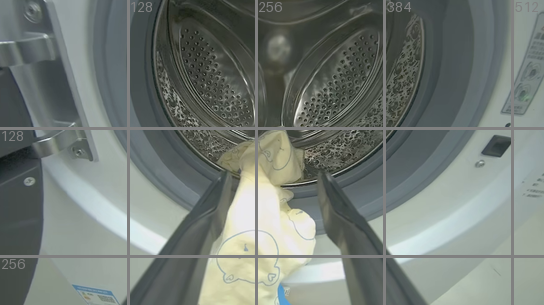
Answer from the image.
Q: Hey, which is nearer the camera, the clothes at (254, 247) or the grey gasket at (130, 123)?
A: the grey gasket
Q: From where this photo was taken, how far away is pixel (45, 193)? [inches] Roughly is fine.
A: 9 in
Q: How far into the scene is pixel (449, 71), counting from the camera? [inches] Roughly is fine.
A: 8 in
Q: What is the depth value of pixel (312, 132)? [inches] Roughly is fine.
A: 24 in
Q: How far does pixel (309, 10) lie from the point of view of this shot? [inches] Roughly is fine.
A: 18 in
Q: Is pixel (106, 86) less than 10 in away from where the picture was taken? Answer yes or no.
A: yes
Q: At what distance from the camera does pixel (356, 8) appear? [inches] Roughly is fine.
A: 18 in
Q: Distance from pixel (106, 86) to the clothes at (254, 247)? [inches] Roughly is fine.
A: 8 in
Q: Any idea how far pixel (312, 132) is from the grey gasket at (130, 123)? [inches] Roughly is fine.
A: 19 in
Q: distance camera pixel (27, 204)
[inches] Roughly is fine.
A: 7 in
